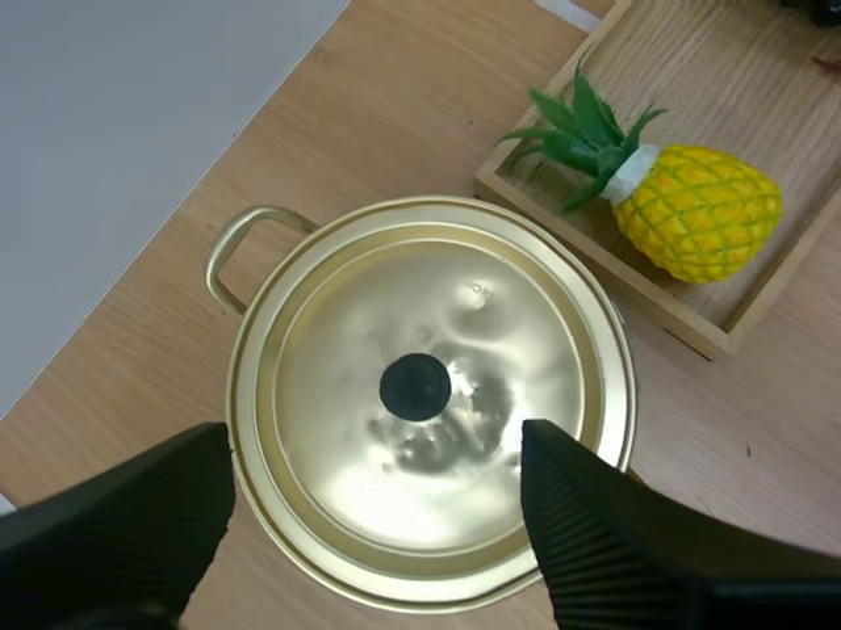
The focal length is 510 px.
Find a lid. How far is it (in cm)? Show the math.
Location: (427, 324)
Endpoints: (295, 560), (552, 240)
Size in pixels = √((552 − 295)² + (560 − 240)²) = 410 px
Real size ≈ 16.9 cm
Distance from the camera = focal length × real size ÷ size in pixels = 510 × 16.9 ÷ 410 = 21.0 cm
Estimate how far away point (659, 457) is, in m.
0.26
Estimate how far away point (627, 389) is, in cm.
20.1
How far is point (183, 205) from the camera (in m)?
0.32
